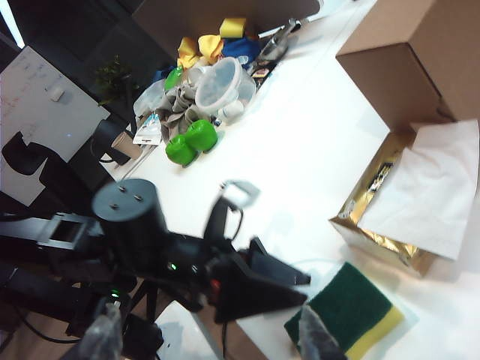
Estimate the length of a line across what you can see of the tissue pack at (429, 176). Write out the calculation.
Physical size ≈ 12.3 cm
Endpoints: (406, 243), (447, 124)
Apparent size = √((447 - 406)² + (243 - 124)²) = 126 px
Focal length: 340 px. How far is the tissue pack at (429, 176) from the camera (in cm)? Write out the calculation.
Distance = focal length · physical size / apparent size = 340 · 12.3 / 126 = 33.2 cm
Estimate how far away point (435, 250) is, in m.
0.300
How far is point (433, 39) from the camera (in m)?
0.291
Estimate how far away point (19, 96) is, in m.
3.279
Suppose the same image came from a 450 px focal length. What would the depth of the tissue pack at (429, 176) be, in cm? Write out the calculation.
Distance = focal length · physical size / apparent size = 450 · 12.3 / 126 = 43.9 cm
